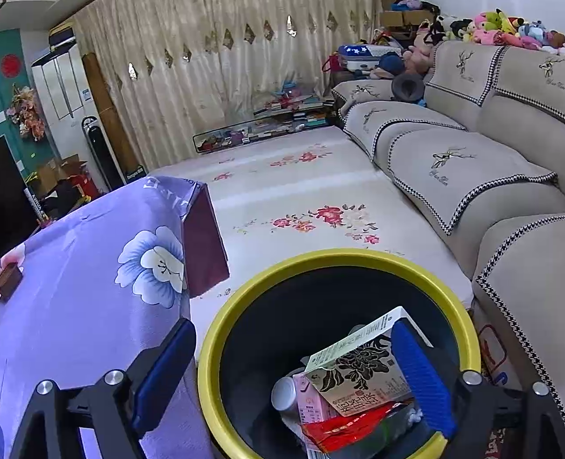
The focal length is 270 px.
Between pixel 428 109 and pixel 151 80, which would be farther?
pixel 151 80

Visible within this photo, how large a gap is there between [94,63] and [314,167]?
8.225ft

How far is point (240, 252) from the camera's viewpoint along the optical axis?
3.577ft

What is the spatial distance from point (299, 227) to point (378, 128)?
2.319ft

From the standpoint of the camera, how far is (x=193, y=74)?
2.283 m

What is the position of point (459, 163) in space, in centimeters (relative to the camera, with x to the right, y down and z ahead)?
(60.0, -24.1, 77.4)

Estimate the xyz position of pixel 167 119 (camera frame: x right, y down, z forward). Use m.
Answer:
(-1.174, -1.140, 2.450)

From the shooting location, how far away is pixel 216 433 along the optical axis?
150 millimetres

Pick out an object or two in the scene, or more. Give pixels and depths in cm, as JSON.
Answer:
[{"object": "yellow-rimmed bin", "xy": [224, 345], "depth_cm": 22.7}, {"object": "tea carton", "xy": [362, 368], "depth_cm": 21.2}]

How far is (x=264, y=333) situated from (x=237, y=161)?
6.004ft

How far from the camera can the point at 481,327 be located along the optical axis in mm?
640

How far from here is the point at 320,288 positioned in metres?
0.289

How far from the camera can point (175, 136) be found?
2563 millimetres

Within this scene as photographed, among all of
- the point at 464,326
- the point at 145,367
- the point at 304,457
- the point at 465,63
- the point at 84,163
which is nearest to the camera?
the point at 145,367

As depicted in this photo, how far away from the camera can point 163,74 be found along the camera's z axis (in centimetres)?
219.6

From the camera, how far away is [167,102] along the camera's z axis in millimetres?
2358

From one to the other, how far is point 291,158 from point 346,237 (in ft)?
3.056

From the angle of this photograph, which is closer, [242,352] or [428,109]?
[242,352]
